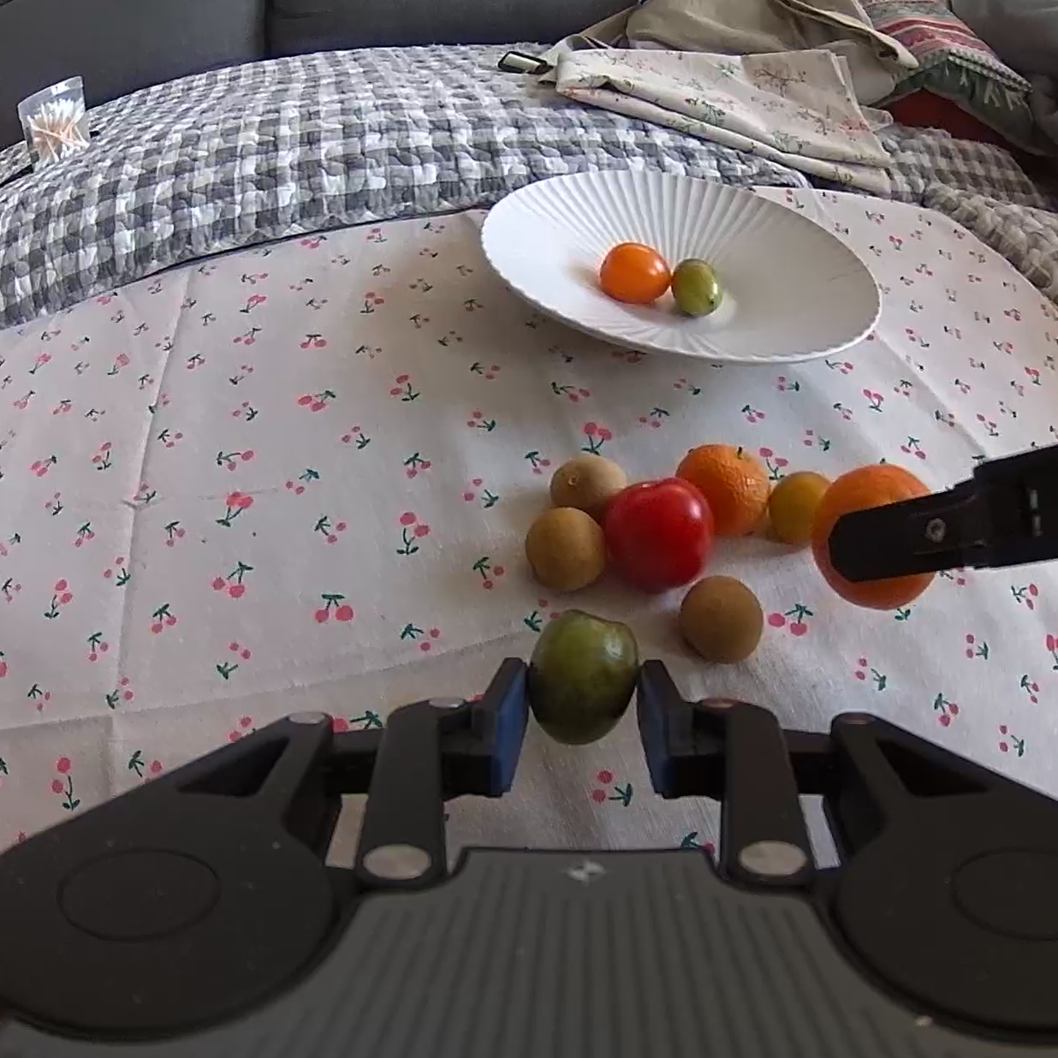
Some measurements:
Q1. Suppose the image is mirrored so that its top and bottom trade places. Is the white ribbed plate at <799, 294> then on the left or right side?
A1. right

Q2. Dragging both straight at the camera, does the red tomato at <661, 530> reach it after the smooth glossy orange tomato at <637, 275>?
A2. no

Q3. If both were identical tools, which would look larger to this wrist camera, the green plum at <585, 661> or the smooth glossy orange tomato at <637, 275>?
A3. the green plum

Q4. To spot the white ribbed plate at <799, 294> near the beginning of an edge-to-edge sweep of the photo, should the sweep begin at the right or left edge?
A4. right

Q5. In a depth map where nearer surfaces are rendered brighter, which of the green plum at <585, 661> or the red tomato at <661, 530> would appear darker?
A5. the red tomato

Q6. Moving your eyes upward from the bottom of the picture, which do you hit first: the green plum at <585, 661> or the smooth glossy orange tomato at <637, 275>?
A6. the green plum

